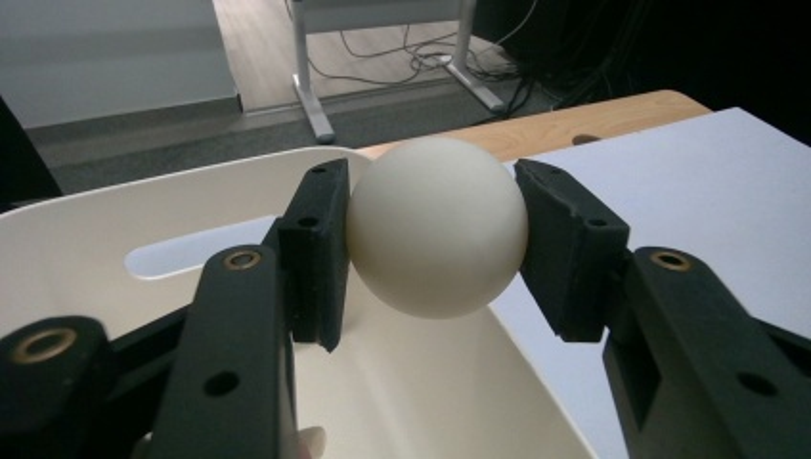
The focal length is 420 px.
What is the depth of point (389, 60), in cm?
217.7
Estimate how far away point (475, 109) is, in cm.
189.2
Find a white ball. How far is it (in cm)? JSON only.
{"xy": [437, 230], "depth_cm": 9.6}
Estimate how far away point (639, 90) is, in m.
1.493
